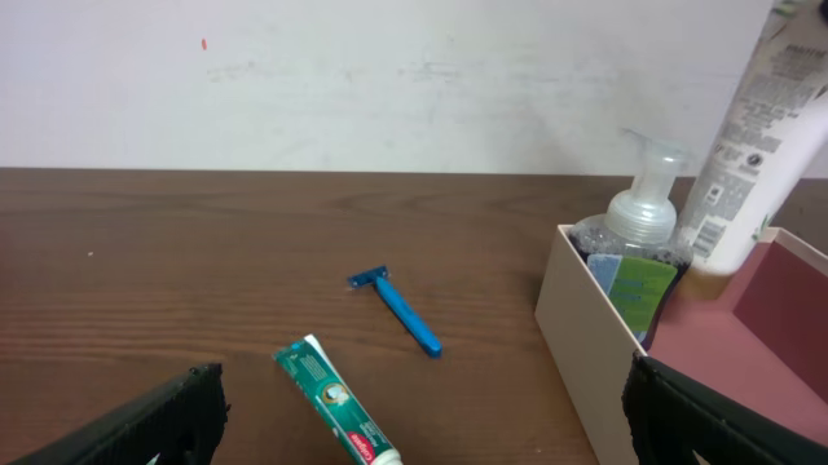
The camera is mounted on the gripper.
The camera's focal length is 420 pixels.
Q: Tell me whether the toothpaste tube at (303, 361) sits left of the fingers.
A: Yes
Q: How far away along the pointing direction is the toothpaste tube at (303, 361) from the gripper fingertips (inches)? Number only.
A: 6.2
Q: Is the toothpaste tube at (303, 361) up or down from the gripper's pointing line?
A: down
